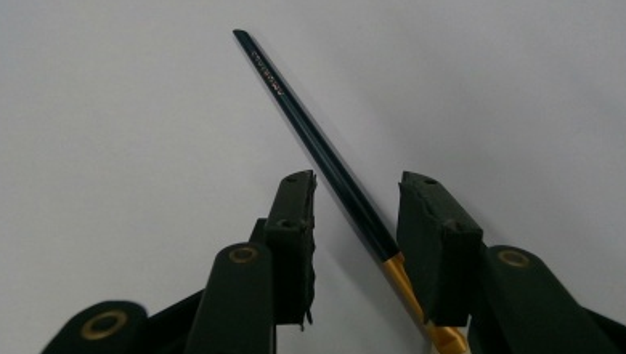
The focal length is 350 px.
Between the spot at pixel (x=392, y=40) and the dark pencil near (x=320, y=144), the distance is 5.2 cm.
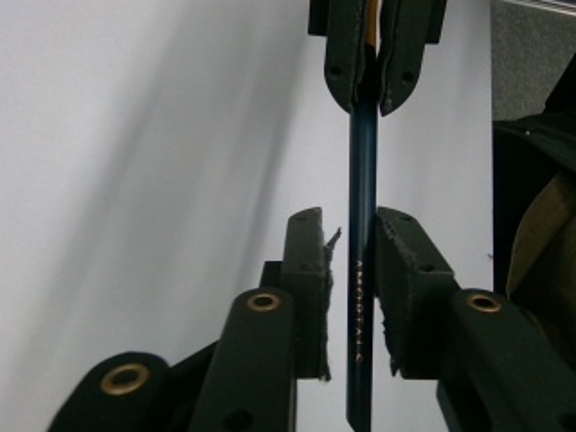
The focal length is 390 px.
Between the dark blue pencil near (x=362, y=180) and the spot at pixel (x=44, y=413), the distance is 17.2 cm.
